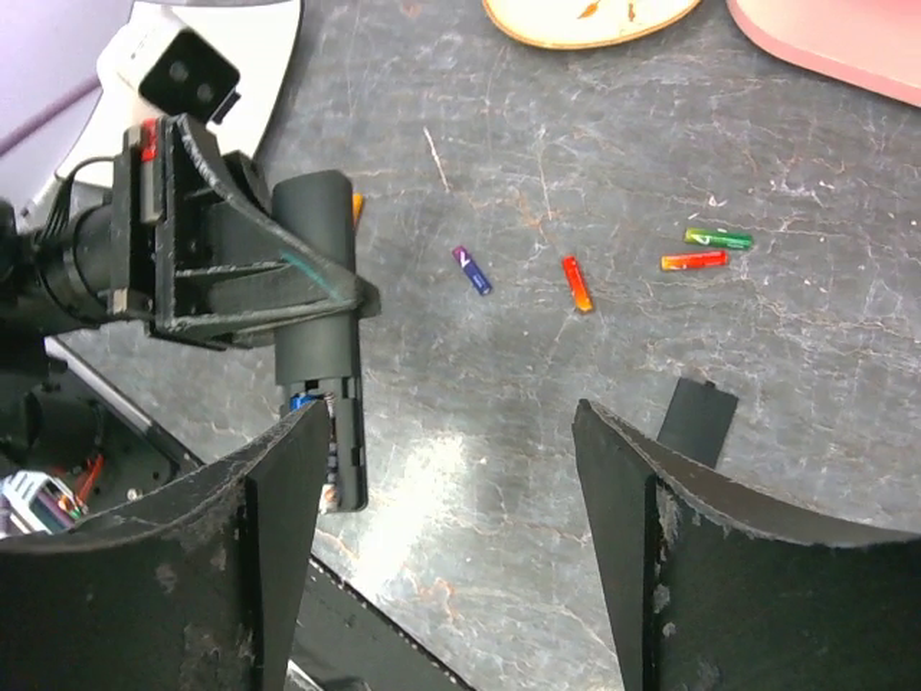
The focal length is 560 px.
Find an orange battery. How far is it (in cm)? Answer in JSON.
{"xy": [570, 267], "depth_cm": 40.8}
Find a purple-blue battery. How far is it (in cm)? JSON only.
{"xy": [462, 255], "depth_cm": 43.2}
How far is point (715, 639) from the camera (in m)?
0.072
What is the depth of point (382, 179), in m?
0.480
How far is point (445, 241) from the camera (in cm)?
44.9
